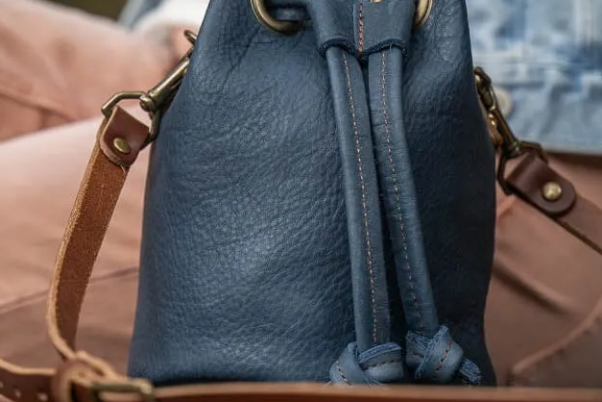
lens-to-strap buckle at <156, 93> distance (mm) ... 1080
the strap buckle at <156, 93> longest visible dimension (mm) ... 58
